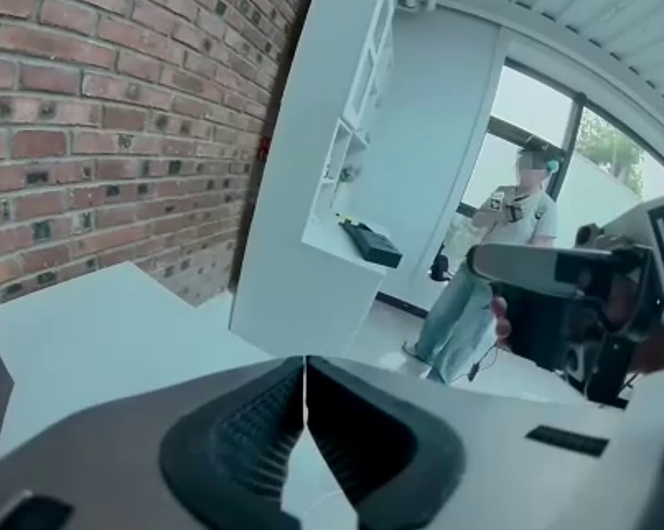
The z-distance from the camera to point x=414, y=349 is 187 cm.
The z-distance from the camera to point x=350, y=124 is 93 cm.
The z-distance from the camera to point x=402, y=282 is 230 cm.
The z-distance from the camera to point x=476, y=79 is 160 cm.
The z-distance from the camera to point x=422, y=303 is 234 cm.
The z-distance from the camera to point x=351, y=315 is 106 cm.
